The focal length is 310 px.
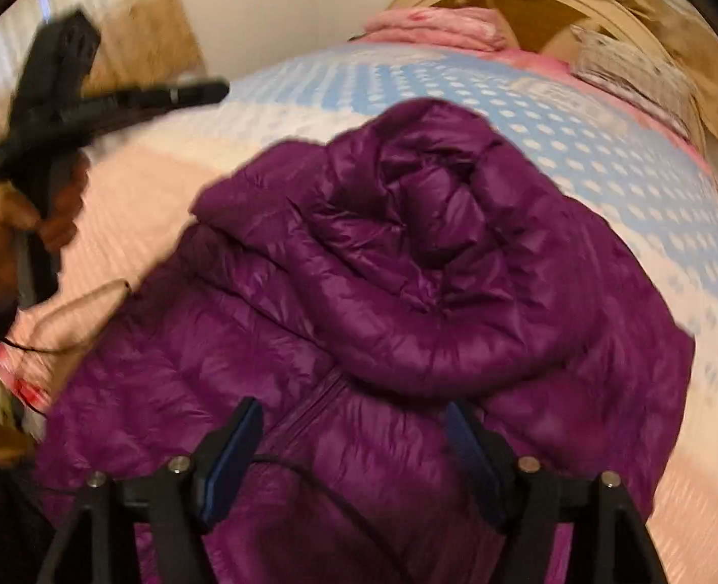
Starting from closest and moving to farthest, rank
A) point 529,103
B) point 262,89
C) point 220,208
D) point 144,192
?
point 220,208 < point 144,192 < point 529,103 < point 262,89

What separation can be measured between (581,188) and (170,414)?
449 millimetres

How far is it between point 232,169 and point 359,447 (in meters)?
0.38

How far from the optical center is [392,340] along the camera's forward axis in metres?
0.15

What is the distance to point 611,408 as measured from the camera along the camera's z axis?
0.424 ft

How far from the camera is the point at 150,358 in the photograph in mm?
185

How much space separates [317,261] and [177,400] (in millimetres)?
123

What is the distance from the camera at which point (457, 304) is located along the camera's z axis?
163 mm

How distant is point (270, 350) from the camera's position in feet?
0.57

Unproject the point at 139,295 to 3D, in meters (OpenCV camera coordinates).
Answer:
(-0.197, -0.002, 0.230)

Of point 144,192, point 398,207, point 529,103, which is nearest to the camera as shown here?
point 398,207

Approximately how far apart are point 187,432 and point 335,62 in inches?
44.78

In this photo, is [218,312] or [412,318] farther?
[218,312]

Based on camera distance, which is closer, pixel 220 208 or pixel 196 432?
pixel 196 432

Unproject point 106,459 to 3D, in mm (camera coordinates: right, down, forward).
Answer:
(-174, 108, 136)

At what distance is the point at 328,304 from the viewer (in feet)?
0.55

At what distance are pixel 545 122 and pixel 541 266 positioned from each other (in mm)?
456

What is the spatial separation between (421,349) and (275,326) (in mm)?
90

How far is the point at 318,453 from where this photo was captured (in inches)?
5.37

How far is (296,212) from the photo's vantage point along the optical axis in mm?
206

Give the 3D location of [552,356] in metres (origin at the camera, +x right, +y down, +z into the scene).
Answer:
(0.100, 0.031, 0.136)

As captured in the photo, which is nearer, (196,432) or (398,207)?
(196,432)

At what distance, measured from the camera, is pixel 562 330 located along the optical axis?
13.4cm
